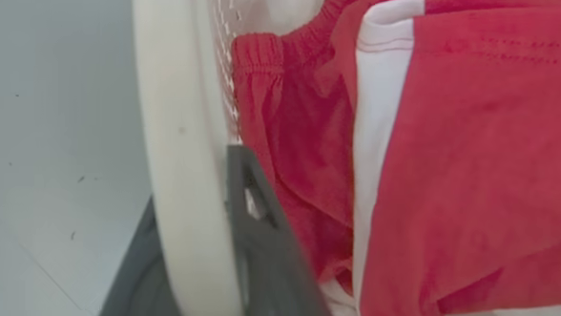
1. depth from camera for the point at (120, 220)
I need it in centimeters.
23.2 cm.
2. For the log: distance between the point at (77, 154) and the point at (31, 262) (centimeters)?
5.9 cm.
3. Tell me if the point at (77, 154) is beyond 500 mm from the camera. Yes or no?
No.
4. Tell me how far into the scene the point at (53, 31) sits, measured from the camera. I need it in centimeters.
22.7 cm.
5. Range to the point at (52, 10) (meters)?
0.227 m.
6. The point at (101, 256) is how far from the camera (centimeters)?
23.0 cm.
